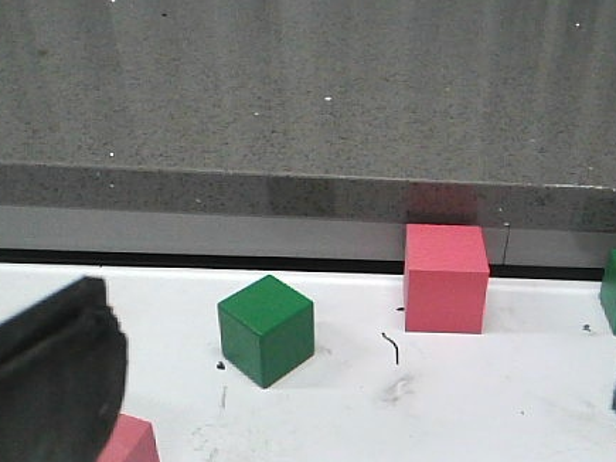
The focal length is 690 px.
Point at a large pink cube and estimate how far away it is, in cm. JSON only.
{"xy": [445, 286], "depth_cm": 51.0}
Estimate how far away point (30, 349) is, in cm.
7.6
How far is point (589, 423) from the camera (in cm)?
46.6
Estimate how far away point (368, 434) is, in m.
0.452
